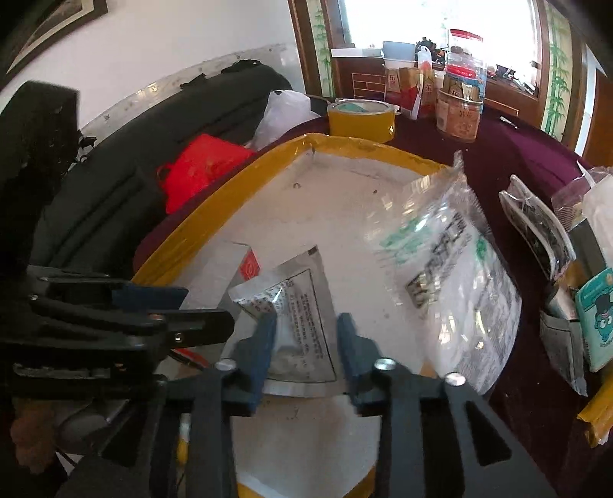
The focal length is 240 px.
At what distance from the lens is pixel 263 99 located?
1096 millimetres

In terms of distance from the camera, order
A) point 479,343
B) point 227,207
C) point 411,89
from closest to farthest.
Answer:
point 479,343
point 227,207
point 411,89

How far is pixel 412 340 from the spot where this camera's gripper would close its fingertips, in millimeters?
67

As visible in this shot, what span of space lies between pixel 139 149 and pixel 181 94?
378 millimetres

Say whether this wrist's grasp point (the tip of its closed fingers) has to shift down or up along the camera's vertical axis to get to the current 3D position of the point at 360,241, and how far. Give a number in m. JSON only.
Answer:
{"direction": "up", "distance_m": 0.050}

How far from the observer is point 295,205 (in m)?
0.226

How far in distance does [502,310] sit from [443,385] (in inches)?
3.69

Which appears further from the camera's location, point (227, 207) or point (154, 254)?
point (227, 207)

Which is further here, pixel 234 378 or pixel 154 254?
pixel 154 254

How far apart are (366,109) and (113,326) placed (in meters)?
0.420

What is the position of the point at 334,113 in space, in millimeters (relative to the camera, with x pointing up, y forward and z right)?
(216, 305, 44)

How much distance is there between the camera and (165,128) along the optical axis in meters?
0.817

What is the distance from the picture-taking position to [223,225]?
0.200 m

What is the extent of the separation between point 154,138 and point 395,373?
45.87 inches

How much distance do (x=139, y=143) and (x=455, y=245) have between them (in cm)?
115.2

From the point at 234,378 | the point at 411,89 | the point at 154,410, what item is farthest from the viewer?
the point at 411,89

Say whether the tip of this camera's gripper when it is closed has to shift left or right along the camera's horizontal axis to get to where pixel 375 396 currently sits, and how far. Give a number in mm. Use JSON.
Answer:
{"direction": "right", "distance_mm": 22}

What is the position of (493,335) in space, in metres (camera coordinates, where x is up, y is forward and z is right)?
(-0.046, 0.101, 0.111)

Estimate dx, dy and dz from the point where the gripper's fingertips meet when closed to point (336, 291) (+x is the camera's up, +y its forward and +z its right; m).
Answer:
(0.013, 0.034, 0.020)

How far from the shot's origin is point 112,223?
2.262ft

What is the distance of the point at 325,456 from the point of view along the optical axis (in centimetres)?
9.5

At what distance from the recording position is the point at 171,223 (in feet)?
0.846

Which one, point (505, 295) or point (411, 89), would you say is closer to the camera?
point (505, 295)

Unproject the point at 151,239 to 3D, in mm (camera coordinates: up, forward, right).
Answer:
(23, 250, -193)

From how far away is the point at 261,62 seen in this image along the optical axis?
1.145 metres

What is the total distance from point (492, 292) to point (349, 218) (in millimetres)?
134

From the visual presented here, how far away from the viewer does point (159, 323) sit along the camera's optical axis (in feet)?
0.252
